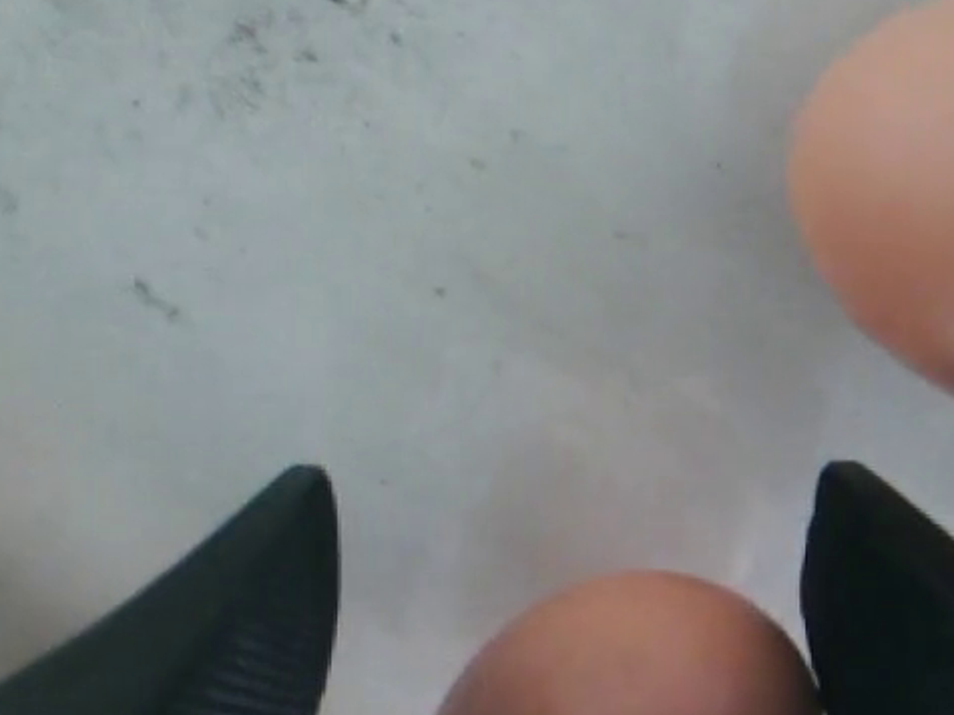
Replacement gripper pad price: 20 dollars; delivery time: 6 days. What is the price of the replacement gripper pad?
The replacement gripper pad costs 20 dollars.
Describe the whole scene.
A close, blurry view shows a pale grey surface with dark specks scattered over it. Two smooth, rounded, orange-brown objects are partly in view, one at the right edge and one at the bottom. Two dark gripper fingers reach in from the lower left and lower right.
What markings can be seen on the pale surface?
Small dark specks and smudges
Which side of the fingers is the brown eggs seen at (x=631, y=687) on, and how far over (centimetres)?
Right by 0.5 centimetres
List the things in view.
Two rounded orange-brown objects, two dark gripper fingers, a speckled pale surface
